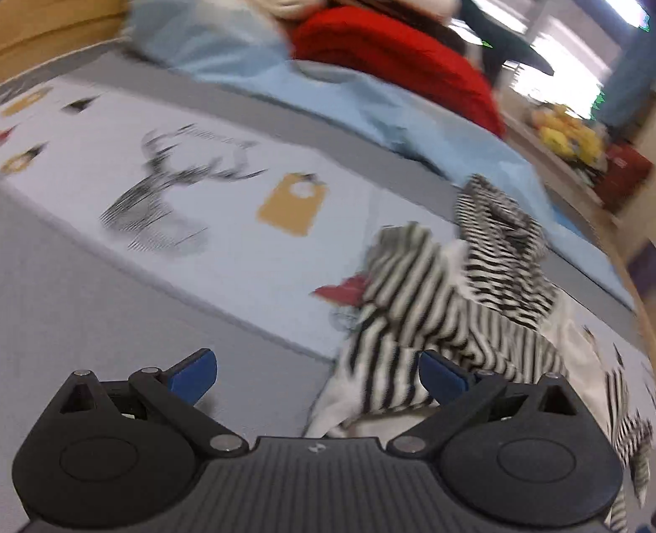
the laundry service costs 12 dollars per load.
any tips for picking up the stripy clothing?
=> pinch a raised fold and lift gently
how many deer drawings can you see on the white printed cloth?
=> there's one deer drawing.
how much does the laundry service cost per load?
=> it costs 12 dollars per load.
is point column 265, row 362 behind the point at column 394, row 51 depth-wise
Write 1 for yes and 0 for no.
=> 0
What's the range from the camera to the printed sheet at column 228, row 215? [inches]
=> 12.8 in.
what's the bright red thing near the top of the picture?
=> it's a soft, puffy bundle of red fabric, maybe a pillow or blanket.
